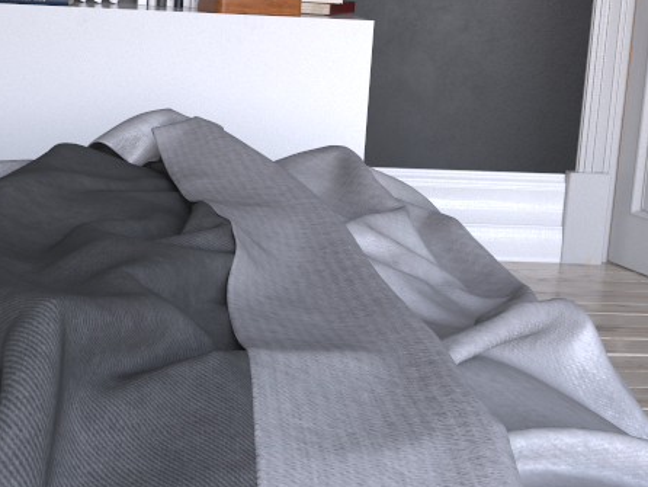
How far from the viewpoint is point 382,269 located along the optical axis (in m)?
1.75

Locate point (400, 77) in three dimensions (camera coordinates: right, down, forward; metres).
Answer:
(0.27, -0.59, 4.63)

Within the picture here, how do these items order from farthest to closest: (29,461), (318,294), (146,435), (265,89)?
(265,89) > (318,294) > (146,435) > (29,461)

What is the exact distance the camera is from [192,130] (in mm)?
2216

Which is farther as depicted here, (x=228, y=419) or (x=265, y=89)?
(x=265, y=89)

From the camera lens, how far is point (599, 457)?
1.12 metres

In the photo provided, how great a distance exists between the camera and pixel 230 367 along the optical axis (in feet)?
3.50

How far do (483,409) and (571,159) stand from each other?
384 centimetres

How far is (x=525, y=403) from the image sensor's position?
4.34 feet

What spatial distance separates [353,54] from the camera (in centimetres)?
392

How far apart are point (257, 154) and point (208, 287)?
0.72 metres

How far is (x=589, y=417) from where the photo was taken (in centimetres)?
135

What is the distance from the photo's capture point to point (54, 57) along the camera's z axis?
375cm

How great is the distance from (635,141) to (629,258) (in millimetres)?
422

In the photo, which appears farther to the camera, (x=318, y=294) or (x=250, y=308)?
(x=318, y=294)

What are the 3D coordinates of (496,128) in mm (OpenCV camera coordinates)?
(619, -418, 4739)

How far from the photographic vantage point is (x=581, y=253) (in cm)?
486

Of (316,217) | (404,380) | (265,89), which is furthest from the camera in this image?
(265,89)

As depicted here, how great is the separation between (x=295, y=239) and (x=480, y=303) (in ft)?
0.91

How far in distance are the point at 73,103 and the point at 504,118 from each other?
5.54ft

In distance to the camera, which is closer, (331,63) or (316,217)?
(316,217)

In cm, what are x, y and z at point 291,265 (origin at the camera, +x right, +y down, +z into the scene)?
(-4, 3, 164)

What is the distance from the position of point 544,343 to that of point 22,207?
686mm
